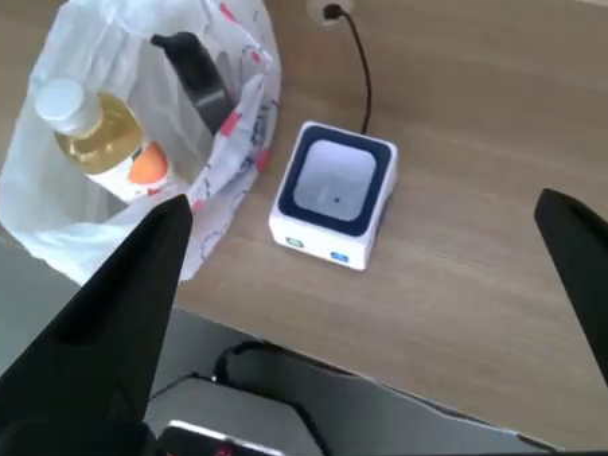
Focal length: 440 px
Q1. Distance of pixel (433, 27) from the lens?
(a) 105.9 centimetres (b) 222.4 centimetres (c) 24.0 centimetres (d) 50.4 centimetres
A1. (d) 50.4 centimetres

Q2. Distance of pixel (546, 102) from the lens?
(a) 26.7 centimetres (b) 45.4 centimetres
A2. (b) 45.4 centimetres

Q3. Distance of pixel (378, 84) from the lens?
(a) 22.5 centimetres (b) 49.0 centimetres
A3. (b) 49.0 centimetres

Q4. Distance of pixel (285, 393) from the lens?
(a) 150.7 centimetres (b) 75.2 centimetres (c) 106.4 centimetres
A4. (c) 106.4 centimetres

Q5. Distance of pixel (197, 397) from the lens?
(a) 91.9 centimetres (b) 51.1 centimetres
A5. (a) 91.9 centimetres

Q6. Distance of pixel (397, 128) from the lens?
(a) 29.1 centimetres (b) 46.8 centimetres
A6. (b) 46.8 centimetres

